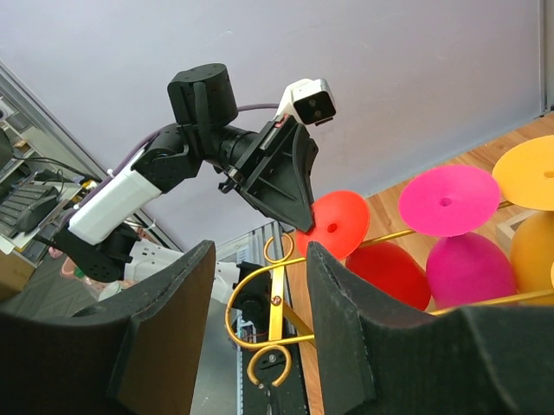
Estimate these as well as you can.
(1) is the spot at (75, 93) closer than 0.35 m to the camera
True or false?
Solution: False.
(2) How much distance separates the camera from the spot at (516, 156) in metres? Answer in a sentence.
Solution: In camera coordinates, the spot at (516, 156) has a depth of 0.272 m.
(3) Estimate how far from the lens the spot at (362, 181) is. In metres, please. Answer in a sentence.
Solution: From the lens, the spot at (362, 181) is about 0.889 m away.
